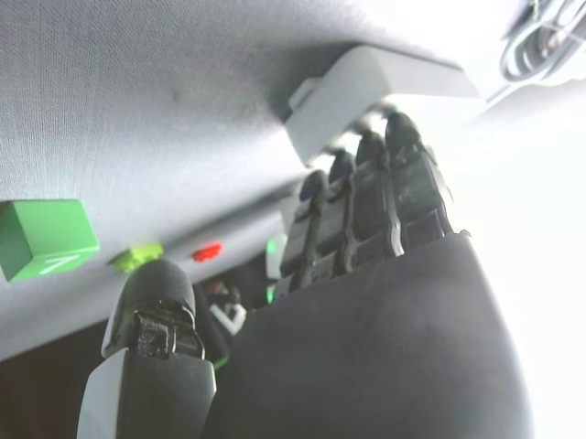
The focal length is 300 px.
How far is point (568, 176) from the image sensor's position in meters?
0.58

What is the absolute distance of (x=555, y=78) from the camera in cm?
21.7

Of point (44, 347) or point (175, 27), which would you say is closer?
point (175, 27)

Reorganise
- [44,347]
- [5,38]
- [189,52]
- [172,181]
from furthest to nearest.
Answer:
[44,347] → [172,181] → [189,52] → [5,38]

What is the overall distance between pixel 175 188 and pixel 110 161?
0.06 m

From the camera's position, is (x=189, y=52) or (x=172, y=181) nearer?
(x=189, y=52)

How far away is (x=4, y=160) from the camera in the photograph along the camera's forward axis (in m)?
0.10

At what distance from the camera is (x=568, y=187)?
1.897 feet

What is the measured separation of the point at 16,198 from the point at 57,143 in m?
0.04

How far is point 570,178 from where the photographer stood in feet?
1.89

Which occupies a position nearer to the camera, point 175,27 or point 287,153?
point 175,27

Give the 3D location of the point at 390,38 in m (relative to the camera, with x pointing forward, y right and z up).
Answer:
(0.152, 0.041, 0.097)

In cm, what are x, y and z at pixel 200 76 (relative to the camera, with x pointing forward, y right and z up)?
(11.4, -4.2, 5.8)

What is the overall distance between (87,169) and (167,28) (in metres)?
0.08

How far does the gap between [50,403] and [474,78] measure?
77.2cm

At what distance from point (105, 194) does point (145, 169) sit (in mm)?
27

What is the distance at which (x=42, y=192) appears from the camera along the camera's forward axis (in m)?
0.13

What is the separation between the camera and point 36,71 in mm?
80

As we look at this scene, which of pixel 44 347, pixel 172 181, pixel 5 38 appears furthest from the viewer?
pixel 44 347

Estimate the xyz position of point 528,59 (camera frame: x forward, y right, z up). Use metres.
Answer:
(0.227, 0.170, 0.131)

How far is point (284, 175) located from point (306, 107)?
4.74 inches

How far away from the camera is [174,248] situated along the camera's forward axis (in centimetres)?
33.6

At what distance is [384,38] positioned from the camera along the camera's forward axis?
5.90 inches
